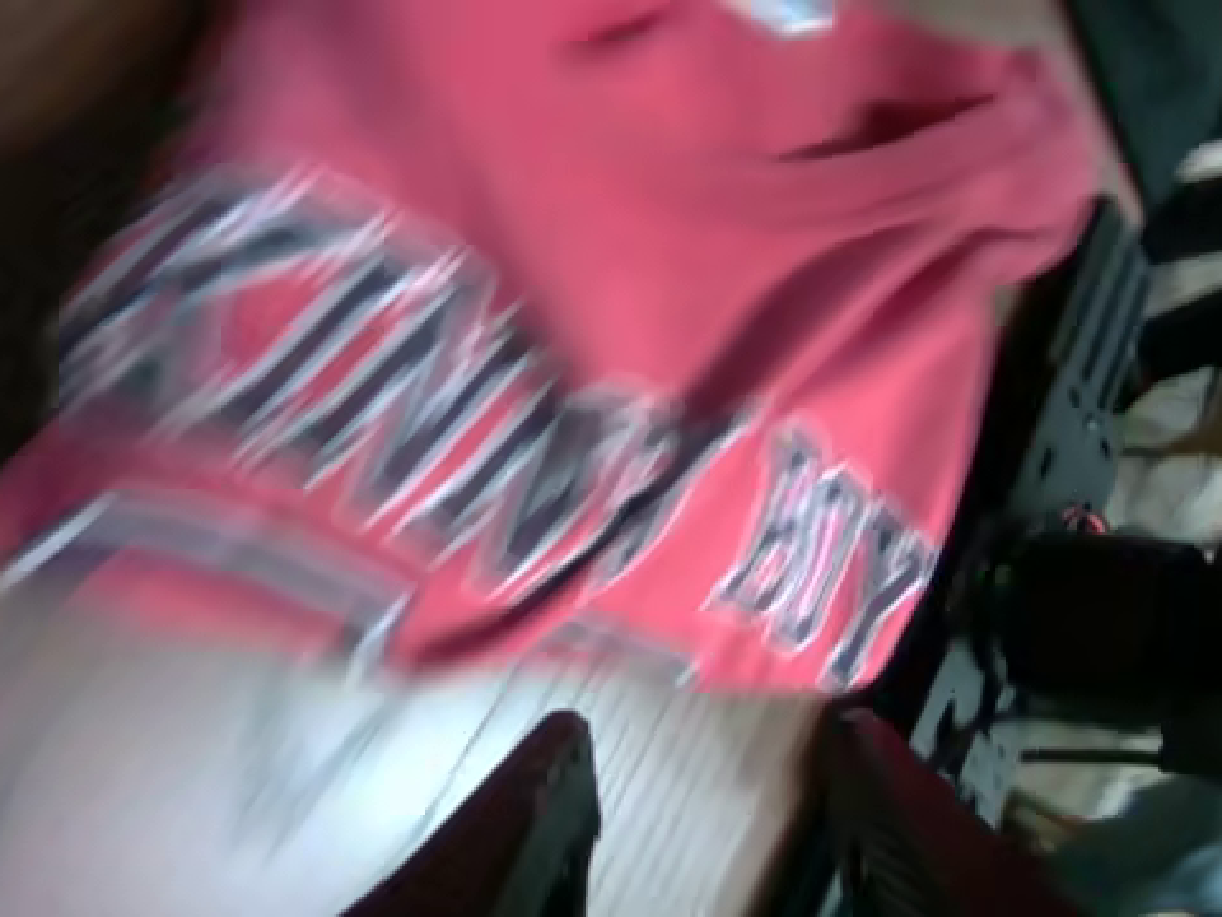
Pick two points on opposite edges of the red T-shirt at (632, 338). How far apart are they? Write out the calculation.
Physical size ≈ 21.3 cm
Endpoints: (68, 310), (991, 356)
Size in the image = sqrt((991 - 68)^2 + (356 - 310)^2) = 924 px
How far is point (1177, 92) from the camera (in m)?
0.453
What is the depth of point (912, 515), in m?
0.226
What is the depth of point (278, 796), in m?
0.174
